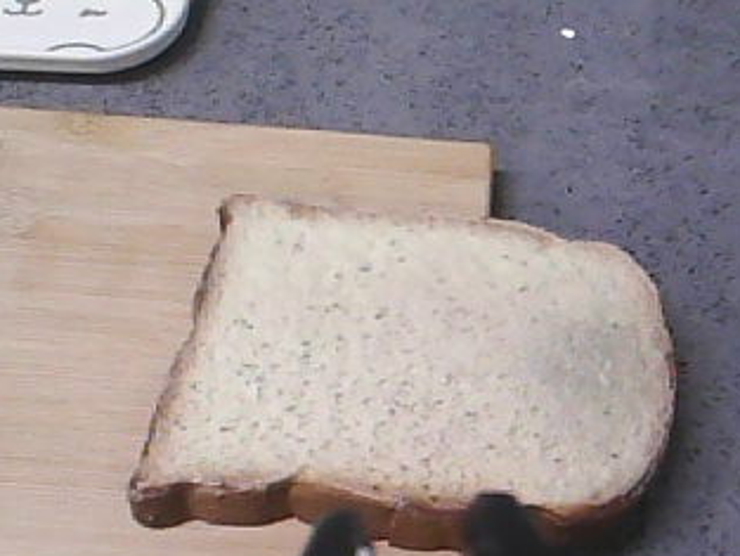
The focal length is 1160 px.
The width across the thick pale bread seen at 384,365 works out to 136 millimetres.
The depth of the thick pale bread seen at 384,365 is 322 millimetres.
